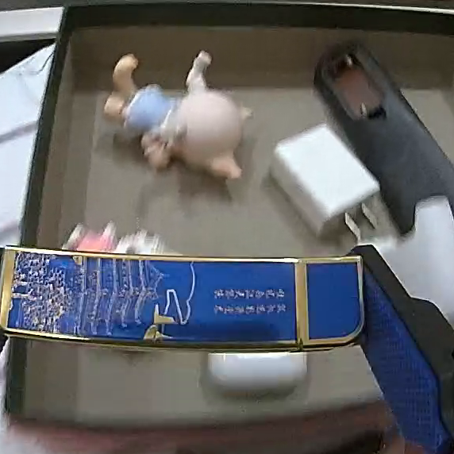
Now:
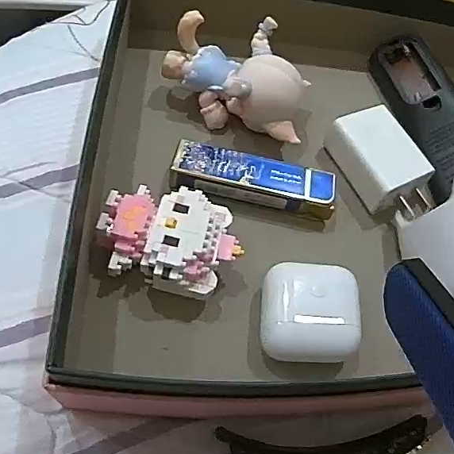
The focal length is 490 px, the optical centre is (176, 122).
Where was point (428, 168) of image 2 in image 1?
[372, 185]
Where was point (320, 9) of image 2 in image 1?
[258, 34]
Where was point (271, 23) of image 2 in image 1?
[204, 59]
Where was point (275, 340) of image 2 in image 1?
[225, 377]
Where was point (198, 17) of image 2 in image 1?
[132, 62]
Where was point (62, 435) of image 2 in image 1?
out of view
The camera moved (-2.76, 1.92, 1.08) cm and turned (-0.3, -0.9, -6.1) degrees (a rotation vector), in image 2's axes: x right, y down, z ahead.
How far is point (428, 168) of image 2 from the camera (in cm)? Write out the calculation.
Match in image 1: (372, 185)
Lens distortion: too large to triangulate
Depth ≈ 22.8 cm
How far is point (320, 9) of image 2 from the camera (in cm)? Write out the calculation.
Match in image 1: (258, 34)
Lens distortion: too large to triangulate
Depth ≈ 29.4 cm
